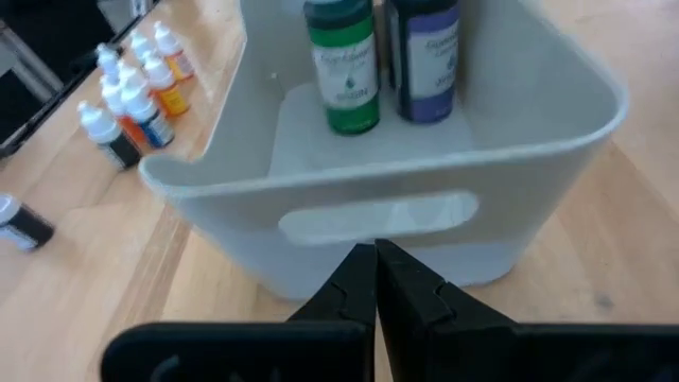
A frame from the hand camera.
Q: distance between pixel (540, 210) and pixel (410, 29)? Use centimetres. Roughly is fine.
12 cm.
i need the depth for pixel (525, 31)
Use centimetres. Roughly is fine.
14 cm.
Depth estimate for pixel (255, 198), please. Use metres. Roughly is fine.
0.09 m.
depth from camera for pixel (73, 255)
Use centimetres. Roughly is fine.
19 cm.
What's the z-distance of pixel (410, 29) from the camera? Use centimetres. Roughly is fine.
18 cm.
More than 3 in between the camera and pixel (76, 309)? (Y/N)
Y.
